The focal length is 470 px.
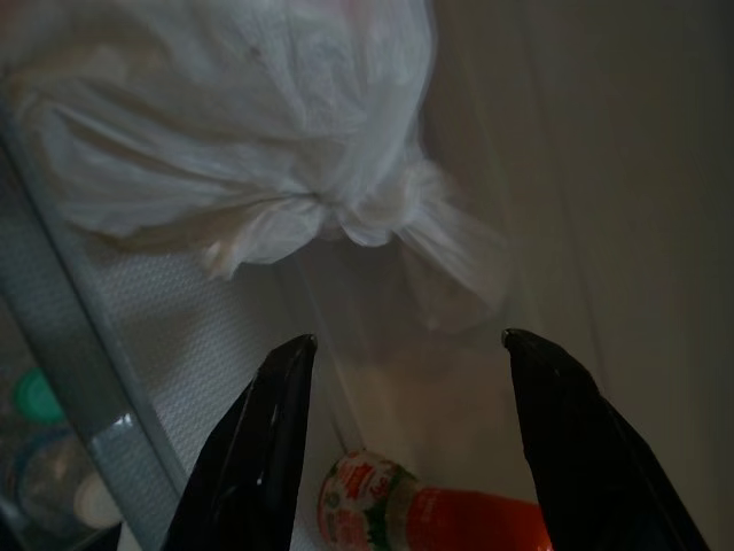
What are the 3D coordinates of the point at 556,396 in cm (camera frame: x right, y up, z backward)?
(3.3, -2.2, -8.1)

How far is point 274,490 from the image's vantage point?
7.3 cm

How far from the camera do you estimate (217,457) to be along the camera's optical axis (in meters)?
0.072

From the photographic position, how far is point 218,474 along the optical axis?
6.9 cm

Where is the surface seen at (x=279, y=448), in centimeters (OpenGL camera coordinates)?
(-1.5, -2.9, -7.6)

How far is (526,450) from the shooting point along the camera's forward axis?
0.095m

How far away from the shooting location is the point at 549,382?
0.276 ft

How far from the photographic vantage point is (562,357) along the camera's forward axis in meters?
0.110

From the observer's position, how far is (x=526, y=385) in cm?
9.3

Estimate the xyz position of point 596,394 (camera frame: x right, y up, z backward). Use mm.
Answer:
(47, -25, -94)

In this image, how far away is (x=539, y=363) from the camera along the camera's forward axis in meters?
0.092

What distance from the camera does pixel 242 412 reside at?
79 mm
